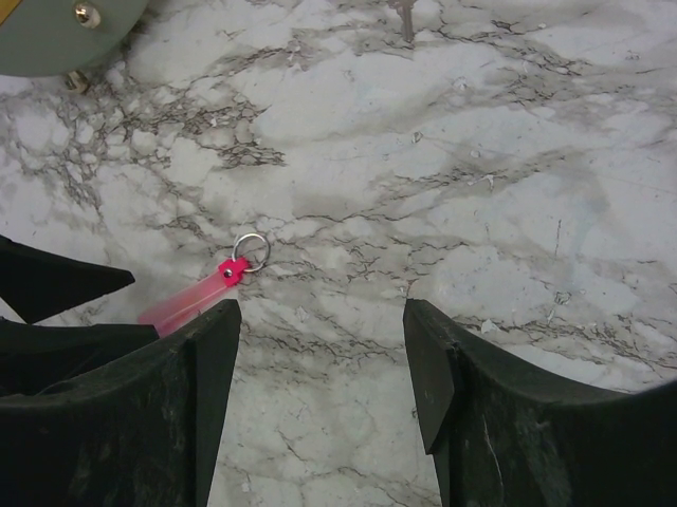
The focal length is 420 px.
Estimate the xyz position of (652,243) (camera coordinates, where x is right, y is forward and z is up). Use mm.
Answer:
(165, 218, 6)

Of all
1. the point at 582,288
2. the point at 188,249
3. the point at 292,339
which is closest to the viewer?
the point at 582,288

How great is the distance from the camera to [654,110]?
231 millimetres

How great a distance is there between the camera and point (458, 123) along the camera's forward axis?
0.275m

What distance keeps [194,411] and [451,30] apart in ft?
0.975

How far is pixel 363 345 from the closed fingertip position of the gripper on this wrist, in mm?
128

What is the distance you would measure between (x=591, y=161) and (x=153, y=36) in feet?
1.381

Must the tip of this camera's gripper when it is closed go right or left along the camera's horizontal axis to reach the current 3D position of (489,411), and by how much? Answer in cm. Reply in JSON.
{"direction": "right", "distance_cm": 3.2}

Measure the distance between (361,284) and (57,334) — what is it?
0.601ft

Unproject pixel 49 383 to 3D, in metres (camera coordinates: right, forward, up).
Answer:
(-0.174, 0.245, -0.077)

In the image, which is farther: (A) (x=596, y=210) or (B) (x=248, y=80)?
(B) (x=248, y=80)

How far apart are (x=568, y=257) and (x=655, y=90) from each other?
0.350 feet

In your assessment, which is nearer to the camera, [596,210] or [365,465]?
[596,210]

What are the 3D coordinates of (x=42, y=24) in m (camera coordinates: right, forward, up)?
(-0.266, 0.368, 0.206)

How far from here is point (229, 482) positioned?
0.941 ft

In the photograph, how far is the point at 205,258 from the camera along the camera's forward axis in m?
0.336

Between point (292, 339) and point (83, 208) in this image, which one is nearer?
point (292, 339)

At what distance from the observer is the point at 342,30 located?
0.329 metres

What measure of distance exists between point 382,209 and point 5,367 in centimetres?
23.5

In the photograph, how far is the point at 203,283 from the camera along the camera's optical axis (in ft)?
1.085

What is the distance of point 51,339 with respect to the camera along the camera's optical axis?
231mm

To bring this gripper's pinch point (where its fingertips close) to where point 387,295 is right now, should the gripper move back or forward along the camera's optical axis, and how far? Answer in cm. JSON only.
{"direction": "forward", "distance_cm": 12.1}

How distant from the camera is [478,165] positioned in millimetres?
264

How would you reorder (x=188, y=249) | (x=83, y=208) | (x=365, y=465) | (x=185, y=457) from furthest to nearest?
1. (x=83, y=208)
2. (x=188, y=249)
3. (x=365, y=465)
4. (x=185, y=457)

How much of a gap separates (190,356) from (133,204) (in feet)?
1.088

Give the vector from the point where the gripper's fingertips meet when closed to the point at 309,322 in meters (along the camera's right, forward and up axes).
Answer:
(-0.015, 0.139, -0.028)

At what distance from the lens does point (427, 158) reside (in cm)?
27.8
